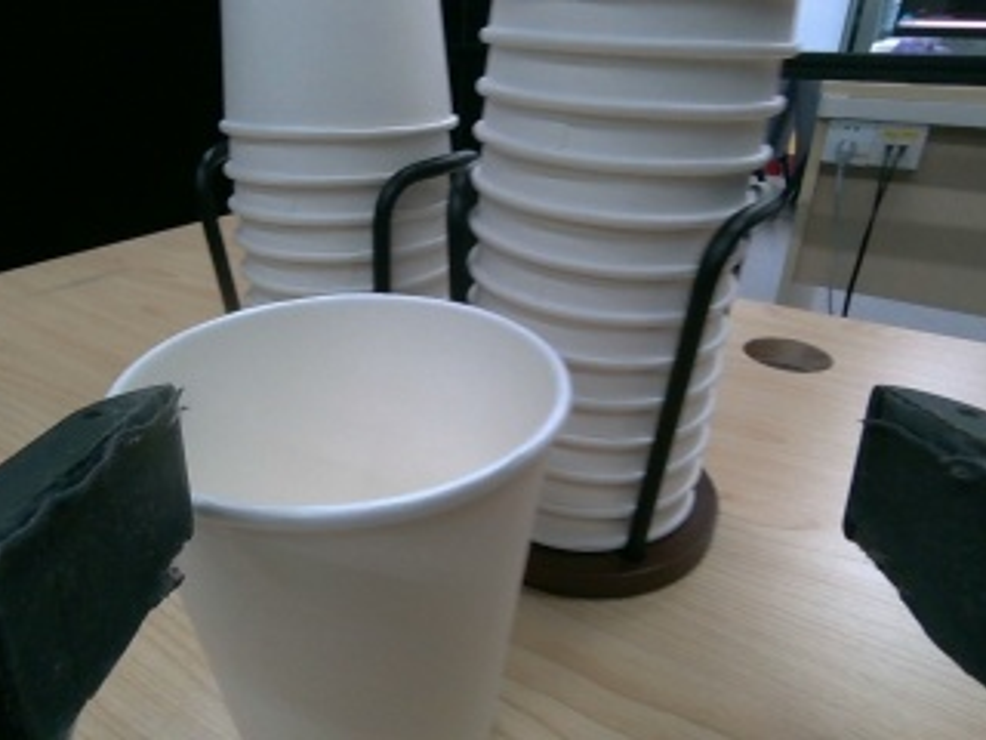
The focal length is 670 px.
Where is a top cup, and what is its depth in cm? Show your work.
Position in the image: (334, 63)
Opposite edges: (223, 64), (445, 64)
Size in the image = 445 - 223 = 222 px
True size ≈ 7.4 cm
Depth = focal length × true size / size in the image = 670 × 7.4 / 222 = 22.3 cm
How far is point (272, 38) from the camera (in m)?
0.21
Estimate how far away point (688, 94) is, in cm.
15.9
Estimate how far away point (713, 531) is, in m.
0.25
